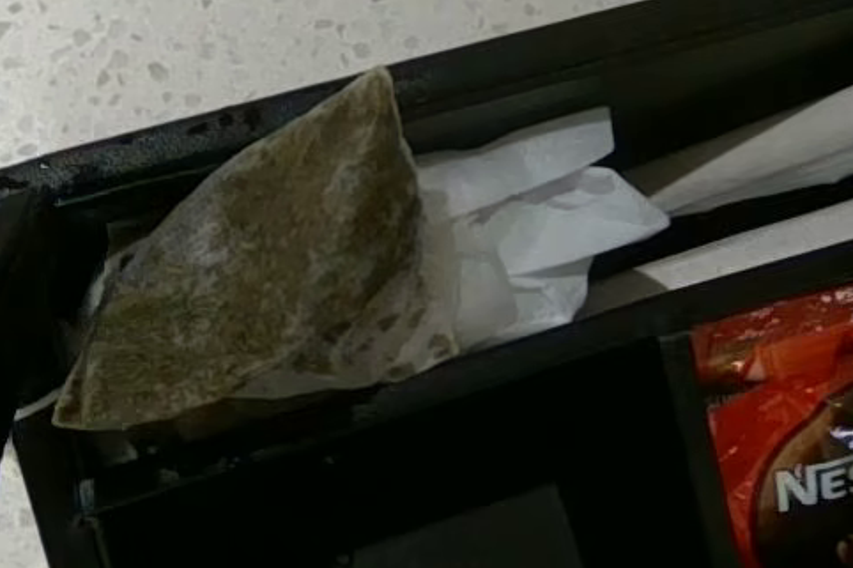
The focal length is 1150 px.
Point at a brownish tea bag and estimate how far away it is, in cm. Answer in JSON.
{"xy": [278, 298], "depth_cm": 12.3}
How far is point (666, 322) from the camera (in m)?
0.145
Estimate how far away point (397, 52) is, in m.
0.237
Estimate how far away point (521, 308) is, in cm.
14.2
